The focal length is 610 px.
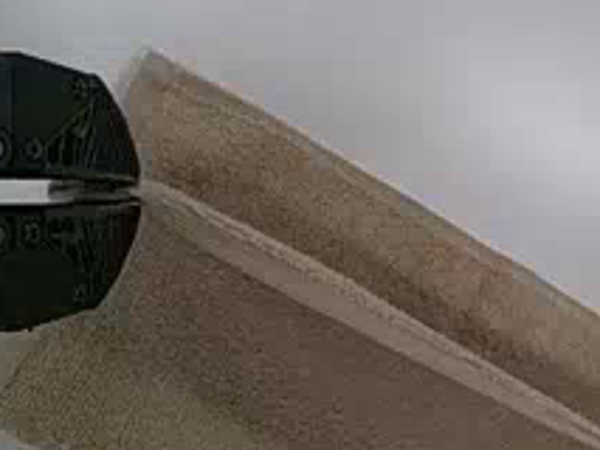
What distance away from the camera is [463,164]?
32.7 cm

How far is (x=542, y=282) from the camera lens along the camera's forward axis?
1.101 feet

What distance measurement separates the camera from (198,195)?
0.276 m

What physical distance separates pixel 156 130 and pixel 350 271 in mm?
111

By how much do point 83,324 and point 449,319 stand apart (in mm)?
174

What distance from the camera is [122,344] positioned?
260 mm

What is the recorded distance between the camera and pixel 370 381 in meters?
0.294

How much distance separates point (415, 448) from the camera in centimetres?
29.9

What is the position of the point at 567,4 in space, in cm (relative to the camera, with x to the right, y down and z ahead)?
(17.0, -14.0, 36.8)

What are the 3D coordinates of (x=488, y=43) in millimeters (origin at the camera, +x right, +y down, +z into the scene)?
(110, -106, 343)

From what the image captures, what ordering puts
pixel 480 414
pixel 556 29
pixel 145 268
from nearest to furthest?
pixel 145 268
pixel 480 414
pixel 556 29

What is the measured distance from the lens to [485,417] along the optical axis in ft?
1.027

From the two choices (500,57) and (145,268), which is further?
(500,57)

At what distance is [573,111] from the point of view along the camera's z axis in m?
0.359

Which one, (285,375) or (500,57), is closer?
(285,375)

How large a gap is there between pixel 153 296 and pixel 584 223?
0.249 metres

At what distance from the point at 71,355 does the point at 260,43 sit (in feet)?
0.535

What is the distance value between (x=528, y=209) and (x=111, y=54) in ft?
0.764

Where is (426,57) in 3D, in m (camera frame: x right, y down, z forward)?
(0.070, -0.092, 0.327)

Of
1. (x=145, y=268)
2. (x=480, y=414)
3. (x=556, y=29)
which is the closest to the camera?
(x=145, y=268)

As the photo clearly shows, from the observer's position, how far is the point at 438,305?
12.26 inches

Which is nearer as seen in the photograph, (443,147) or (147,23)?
(147,23)

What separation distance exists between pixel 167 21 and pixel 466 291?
200mm
